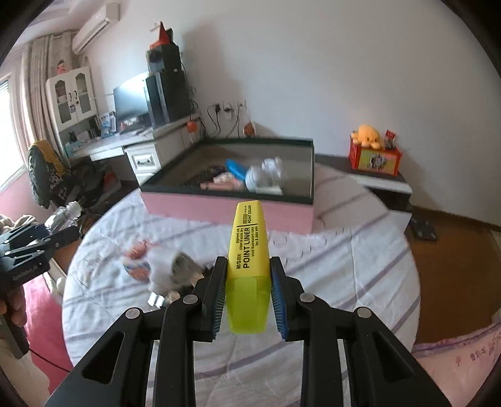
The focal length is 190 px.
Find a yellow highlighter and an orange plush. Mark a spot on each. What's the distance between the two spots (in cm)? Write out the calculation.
Yellow highlighter: pixel (247, 273), depth ≈ 9.9 cm
Orange plush: pixel (368, 136), depth ≈ 87.4 cm
Gap across the image ≈ 83.7 cm
Depth gap = 87.4 - 9.9 = 77.5 cm
Distance = √(gap across the image² + depth gap²) = √(83.7² + 77.5²) = 114.1 cm
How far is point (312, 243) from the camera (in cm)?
22.7
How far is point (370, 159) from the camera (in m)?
0.935
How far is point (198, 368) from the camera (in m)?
0.123
